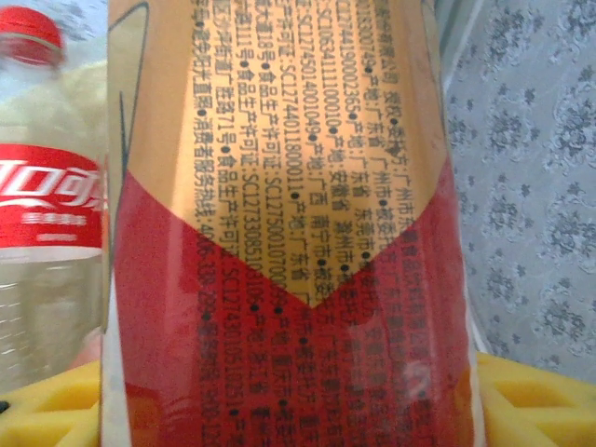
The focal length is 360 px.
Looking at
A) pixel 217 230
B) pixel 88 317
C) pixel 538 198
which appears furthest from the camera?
pixel 538 198

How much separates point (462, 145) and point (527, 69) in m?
0.130

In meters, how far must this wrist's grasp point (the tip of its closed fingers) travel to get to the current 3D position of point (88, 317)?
0.137

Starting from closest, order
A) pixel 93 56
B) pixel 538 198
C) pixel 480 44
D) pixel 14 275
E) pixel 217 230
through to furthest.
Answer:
pixel 217 230 < pixel 14 275 < pixel 93 56 < pixel 538 198 < pixel 480 44

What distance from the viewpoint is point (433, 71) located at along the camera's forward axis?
6.2cm

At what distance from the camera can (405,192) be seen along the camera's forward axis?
0.057 m

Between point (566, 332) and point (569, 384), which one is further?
point (566, 332)

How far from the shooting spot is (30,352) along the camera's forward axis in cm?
16.0

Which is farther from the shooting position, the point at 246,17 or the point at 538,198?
the point at 538,198

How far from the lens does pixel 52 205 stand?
0.160 m

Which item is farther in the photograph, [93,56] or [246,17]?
[93,56]

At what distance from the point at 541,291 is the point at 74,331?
1.271ft

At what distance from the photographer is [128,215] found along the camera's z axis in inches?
2.06

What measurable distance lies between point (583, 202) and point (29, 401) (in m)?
0.352

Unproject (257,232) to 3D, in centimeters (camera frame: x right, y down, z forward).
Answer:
(-0.6, 0.1, 5.2)

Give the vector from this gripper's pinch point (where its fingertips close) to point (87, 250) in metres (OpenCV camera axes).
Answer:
(-0.103, -0.023, 0.080)

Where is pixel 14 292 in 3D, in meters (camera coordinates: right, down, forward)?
(-0.124, 0.030, 0.157)

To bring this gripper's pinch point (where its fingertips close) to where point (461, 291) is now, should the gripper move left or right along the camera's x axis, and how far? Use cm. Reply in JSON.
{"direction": "right", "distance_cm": 2.4}

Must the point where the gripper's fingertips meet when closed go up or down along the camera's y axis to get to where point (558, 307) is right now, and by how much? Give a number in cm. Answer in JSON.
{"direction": "down", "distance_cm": 4.2}

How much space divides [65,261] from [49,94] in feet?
0.314

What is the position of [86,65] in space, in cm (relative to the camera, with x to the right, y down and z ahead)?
(-12.3, -9.2, 20.8)

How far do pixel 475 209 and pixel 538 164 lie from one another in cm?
11.9

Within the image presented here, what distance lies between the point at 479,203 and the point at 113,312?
0.443 m

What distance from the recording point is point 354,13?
6.0 centimetres

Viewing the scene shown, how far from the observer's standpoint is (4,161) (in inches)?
5.96

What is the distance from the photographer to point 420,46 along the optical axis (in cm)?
6.2

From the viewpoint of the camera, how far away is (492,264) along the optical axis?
1.390 ft
